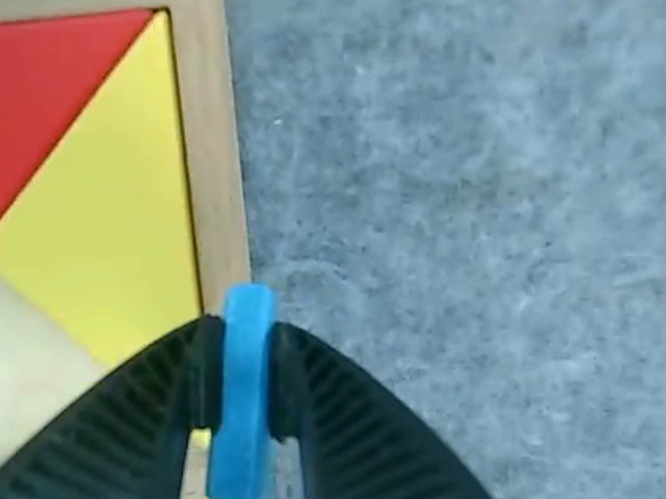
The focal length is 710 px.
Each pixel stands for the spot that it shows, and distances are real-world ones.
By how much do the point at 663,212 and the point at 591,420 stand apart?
48 mm

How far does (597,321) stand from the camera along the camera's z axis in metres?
0.158

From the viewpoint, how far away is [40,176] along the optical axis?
0.148 meters

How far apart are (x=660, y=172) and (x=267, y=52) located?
8.4cm

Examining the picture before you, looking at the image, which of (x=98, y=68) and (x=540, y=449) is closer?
(x=98, y=68)

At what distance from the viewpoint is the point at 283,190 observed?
156mm

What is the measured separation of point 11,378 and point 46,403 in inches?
0.40

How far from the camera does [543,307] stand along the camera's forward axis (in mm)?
157

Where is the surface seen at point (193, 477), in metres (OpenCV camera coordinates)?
(-0.032, 0.051, 0.163)

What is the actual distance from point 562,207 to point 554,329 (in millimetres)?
27

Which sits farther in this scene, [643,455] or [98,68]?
[643,455]

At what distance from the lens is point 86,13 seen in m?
0.141

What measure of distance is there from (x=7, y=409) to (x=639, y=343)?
0.145 metres

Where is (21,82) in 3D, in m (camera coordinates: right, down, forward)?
(-0.065, -0.035, 0.144)

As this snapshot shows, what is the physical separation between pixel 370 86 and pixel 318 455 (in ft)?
0.271

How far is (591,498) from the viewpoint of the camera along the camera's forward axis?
16.7 centimetres

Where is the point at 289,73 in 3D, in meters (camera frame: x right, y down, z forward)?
(-0.009, -0.038, 0.150)

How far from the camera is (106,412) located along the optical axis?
0.096 metres

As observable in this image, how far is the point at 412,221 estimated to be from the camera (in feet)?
0.508

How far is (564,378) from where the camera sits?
161 millimetres
